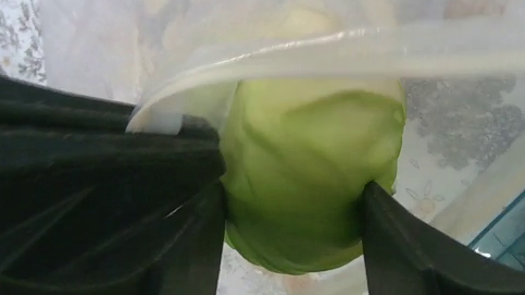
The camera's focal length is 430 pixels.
(1) Please report the distance between the fingertips and the green cabbage at pixel [309, 170]. No need to be exact.
Solution: 1in
